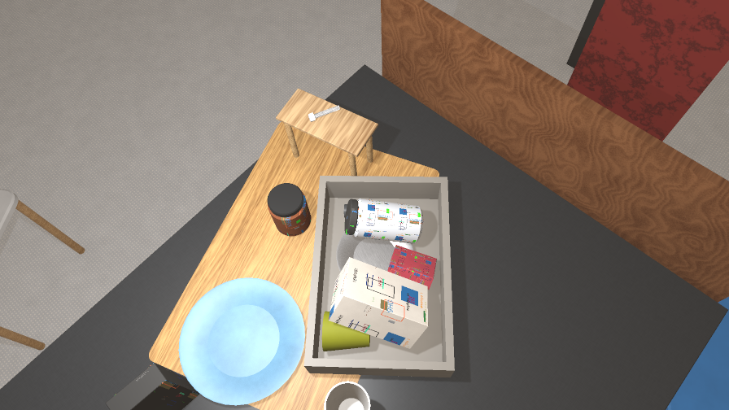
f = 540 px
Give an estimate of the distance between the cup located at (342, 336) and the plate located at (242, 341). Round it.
About 21cm
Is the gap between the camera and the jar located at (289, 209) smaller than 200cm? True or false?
True
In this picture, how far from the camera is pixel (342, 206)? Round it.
About 115cm
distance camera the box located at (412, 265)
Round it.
About 102cm
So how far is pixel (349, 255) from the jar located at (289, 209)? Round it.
About 16cm
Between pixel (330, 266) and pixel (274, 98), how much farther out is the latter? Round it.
About 135cm
